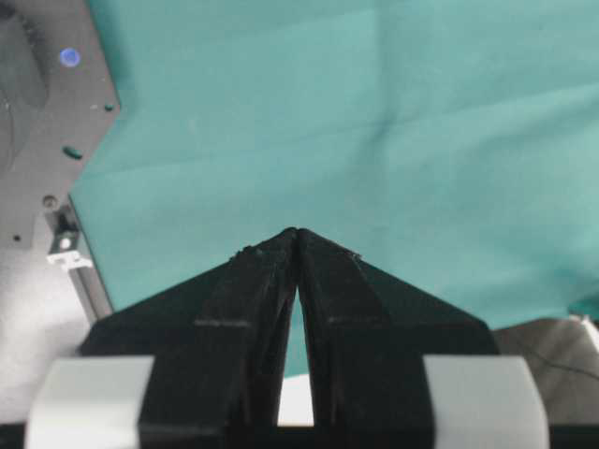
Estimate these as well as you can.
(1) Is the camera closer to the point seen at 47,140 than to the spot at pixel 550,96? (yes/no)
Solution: Yes.
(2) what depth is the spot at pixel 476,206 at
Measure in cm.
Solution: 49.3 centimeters.
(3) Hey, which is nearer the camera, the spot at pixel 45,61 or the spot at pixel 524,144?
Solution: The spot at pixel 45,61.
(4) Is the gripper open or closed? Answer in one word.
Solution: Closed
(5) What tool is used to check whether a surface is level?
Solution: A spirit level
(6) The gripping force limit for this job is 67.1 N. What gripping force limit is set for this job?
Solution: 67.1 N
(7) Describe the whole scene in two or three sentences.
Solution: A creased teal cloth covers most of the view, and dark gripper fingers reach in from the bottom edge. On the left is a grey metal plate with holes, a blue round spot and a small metal fitting. Part of a brownish-grey object with a thin dark line on it shows at the lower right.
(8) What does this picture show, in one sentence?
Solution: A dark gripper with pale pads points over a creased teal cloth, with a grey metal plate and fittings at the left.
